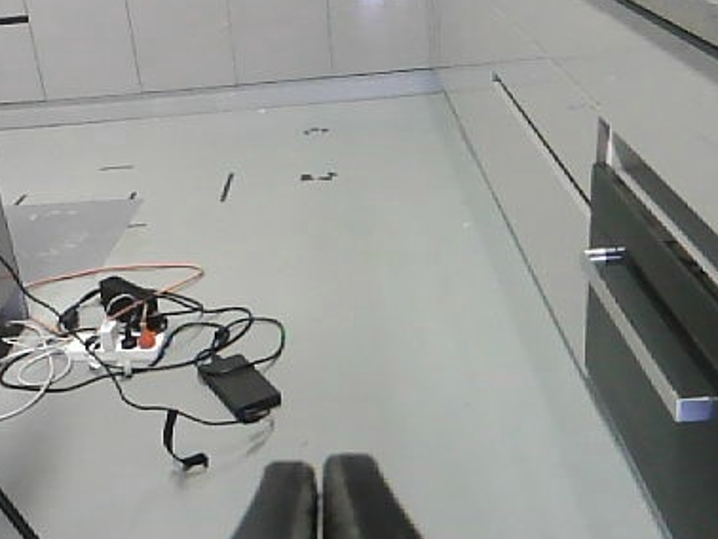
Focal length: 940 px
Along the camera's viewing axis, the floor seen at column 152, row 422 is 1.79m out.
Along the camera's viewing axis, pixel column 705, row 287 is 1.08m out.
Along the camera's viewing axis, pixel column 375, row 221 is 2.65m out.
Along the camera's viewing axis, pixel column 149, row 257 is 2.53m out.
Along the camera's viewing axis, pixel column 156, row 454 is 1.69m out.
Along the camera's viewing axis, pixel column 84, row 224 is 2.79m out.
